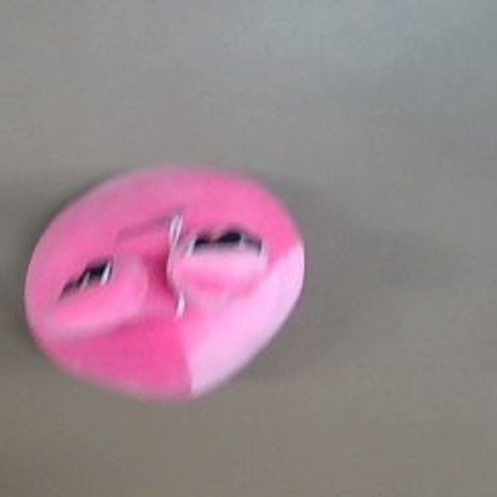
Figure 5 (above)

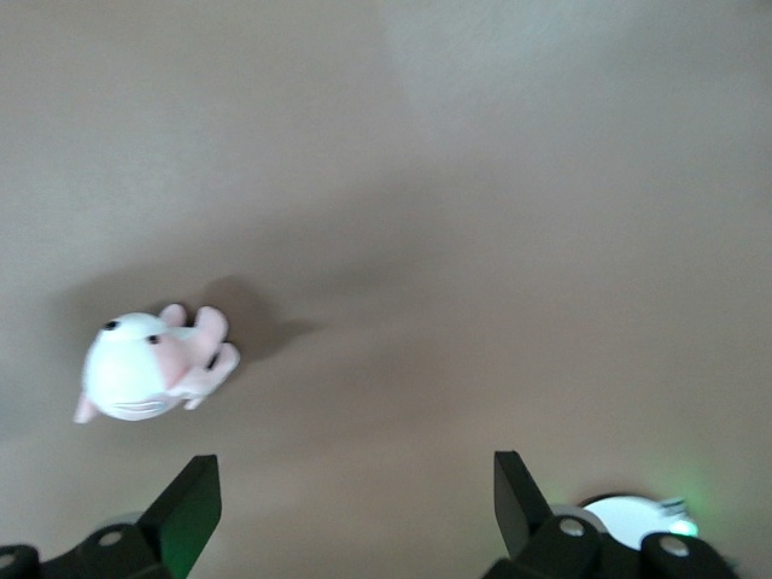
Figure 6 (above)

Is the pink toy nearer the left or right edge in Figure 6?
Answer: left
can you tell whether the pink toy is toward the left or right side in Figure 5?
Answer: left
